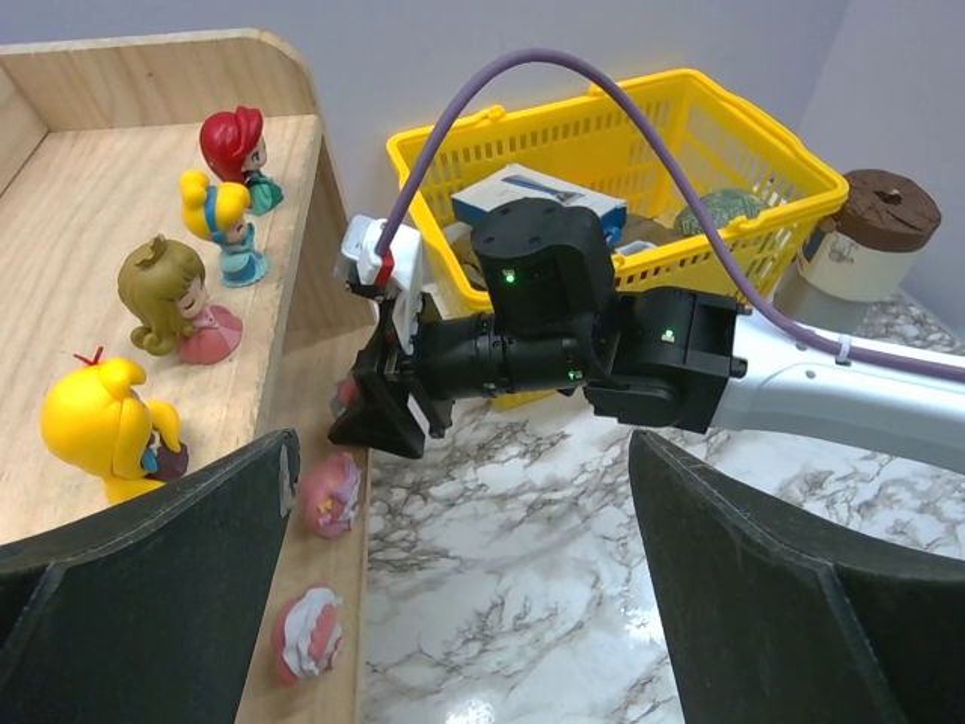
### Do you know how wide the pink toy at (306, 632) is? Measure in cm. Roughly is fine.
~4 cm.

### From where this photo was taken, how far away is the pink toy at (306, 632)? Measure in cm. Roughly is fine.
~34 cm.

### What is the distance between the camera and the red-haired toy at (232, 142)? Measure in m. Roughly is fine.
~0.31 m.

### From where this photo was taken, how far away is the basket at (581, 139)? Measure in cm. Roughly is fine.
~82 cm.

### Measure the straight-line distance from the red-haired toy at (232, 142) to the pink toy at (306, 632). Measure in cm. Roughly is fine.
~28 cm.

